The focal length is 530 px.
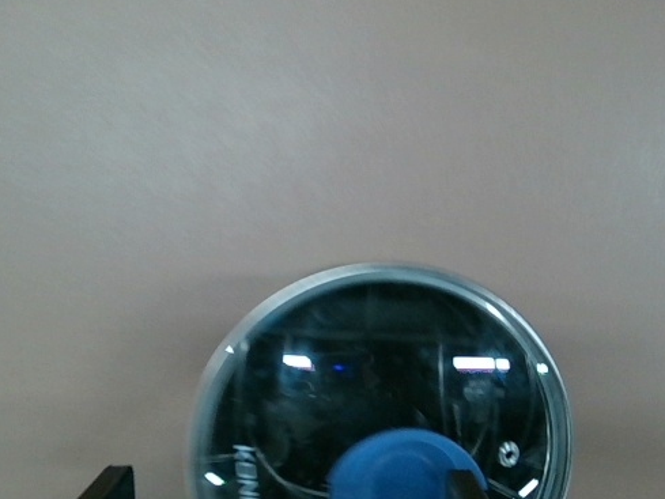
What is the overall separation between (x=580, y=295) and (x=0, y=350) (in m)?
0.348

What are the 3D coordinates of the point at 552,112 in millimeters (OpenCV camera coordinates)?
(130, -81, 317)

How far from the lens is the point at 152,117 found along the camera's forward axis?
302 millimetres

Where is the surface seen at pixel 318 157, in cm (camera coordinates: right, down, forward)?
(-0.8, -5.3, 30.9)

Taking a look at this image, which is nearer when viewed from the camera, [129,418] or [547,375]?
[547,375]

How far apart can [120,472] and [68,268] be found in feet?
0.645

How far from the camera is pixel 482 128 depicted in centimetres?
31.5

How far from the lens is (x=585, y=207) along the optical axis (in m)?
0.321

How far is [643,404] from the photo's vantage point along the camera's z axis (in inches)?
12.92

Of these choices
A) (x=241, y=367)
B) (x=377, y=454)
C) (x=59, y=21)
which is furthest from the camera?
(x=59, y=21)

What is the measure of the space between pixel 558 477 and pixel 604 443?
0.121m

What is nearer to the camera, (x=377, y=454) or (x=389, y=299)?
(x=377, y=454)

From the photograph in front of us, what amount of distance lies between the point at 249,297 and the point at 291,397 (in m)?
0.098

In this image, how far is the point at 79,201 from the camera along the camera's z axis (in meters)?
0.301

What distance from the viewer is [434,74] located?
1.022 ft

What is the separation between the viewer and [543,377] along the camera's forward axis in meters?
0.230

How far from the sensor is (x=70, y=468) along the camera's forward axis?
0.307m

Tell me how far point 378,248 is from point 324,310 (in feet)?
0.318

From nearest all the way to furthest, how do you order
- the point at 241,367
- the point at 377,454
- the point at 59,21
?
the point at 377,454 < the point at 241,367 < the point at 59,21

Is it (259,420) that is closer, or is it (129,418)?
(259,420)

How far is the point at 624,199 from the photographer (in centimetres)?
32.2

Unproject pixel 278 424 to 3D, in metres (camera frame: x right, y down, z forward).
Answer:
(-0.024, 0.076, 0.224)

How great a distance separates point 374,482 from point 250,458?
2.82 inches
